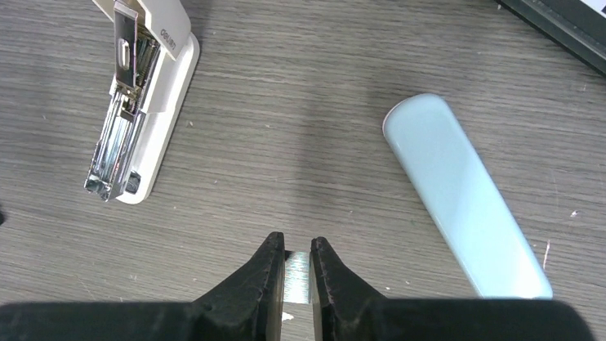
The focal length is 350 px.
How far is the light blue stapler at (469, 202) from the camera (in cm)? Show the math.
Actual size ~ 2.8 cm
Endpoints: (435, 223), (497, 187)
Size in the image = sqrt((497 - 435)**2 + (223 - 187)**2) = 72 px
Depth = focal length * actual size / size in the image = 350 * 2.8 / 72 = 13.6 cm
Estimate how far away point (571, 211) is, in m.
0.18
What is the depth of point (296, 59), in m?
0.18
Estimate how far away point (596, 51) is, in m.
0.14
